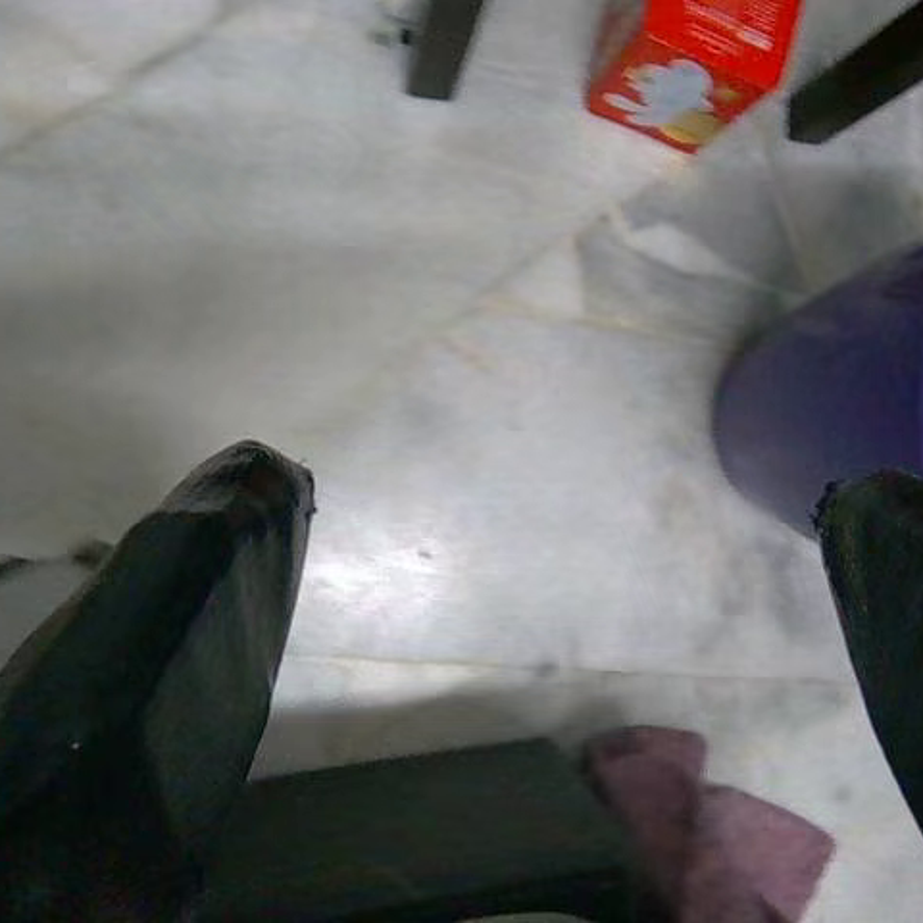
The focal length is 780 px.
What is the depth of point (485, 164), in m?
0.636
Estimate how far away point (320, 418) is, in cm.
61.8
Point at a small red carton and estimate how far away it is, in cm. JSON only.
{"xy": [679, 66], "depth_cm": 56.0}
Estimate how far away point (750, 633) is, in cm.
71.2
